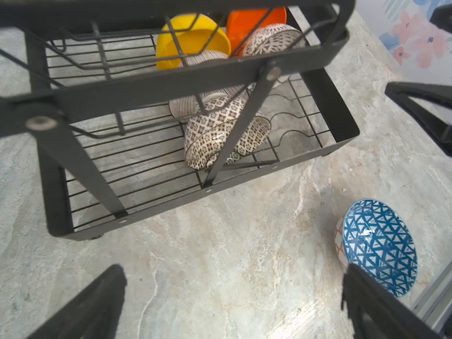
(1) Tell me the sideways distance I'd have to cover to line up with the dish rack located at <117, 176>. In metres, please. Return JSON. Use signs: + is right.
Solution: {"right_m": -0.154}
(2) Advance the TCP 0.3 metres along its approach direction: would it remain short of the dish rack? Return JSON.
Solution: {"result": false}
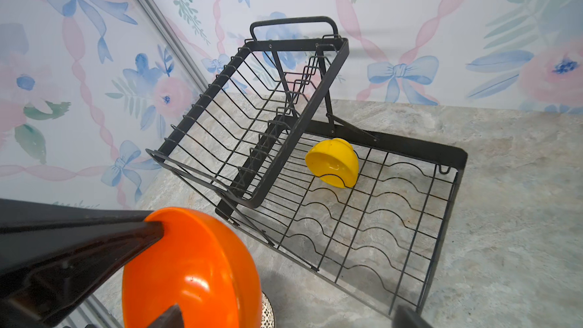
(3) Tell me the sideways distance I'd have to cover to line up with the yellow bowl located at <342, 161>. In metres, please. Return JSON. Use signs: + is right.
Solution: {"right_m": 0.099}
(4) Advance the TCP 0.5 metres along its approach direction: would it remain short of the yellow bowl located at <342, 161>? Return JSON.
Solution: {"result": false}
